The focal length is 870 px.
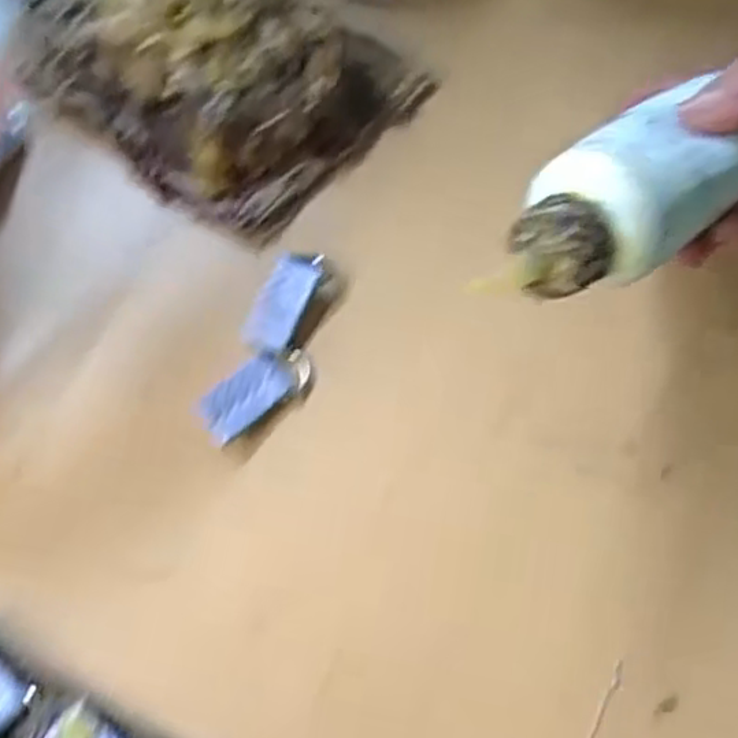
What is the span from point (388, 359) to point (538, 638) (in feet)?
0.404

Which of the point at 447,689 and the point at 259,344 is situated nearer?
the point at 447,689

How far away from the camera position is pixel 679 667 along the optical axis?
1.036 ft

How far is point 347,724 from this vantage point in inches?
11.78

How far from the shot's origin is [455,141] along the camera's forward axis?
0.402 m

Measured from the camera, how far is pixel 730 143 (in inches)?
11.08

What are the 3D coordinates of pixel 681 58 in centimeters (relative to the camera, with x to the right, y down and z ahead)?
(15.3, -15.3, 42.8)

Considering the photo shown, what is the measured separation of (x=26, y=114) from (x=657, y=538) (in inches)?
12.55

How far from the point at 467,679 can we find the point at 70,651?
5.59 inches

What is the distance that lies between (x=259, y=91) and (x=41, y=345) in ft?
0.453

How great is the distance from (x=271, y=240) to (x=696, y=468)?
19.8cm

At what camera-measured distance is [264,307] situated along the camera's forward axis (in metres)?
0.357

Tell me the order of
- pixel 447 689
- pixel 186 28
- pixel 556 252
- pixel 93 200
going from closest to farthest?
1. pixel 556 252
2. pixel 447 689
3. pixel 186 28
4. pixel 93 200

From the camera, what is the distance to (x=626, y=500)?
338 millimetres

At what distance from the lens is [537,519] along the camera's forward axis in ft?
1.090

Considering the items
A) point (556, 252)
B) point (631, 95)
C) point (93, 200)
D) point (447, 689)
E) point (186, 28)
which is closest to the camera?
point (556, 252)

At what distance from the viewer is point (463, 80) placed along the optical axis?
407 mm

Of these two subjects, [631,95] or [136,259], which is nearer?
[136,259]

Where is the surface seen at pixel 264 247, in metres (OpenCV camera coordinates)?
(-0.044, -0.051, 0.368)

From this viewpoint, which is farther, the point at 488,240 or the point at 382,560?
the point at 488,240

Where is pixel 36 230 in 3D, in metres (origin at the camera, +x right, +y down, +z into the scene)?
(-0.144, -0.060, 0.377)

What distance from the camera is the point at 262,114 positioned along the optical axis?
1.174 feet

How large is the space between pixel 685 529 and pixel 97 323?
0.253 m
